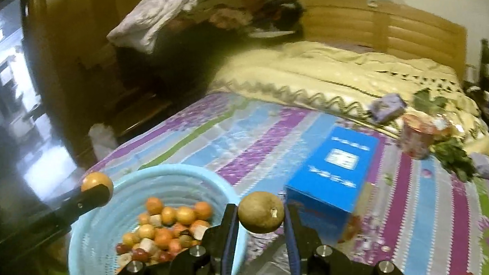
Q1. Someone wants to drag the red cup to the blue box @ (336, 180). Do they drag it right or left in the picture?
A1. left

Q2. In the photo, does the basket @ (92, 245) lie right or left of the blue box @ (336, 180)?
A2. left

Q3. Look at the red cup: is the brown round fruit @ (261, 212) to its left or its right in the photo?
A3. left

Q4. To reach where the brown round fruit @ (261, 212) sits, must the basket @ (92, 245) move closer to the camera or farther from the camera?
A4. closer

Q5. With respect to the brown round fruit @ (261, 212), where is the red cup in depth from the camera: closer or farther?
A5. farther

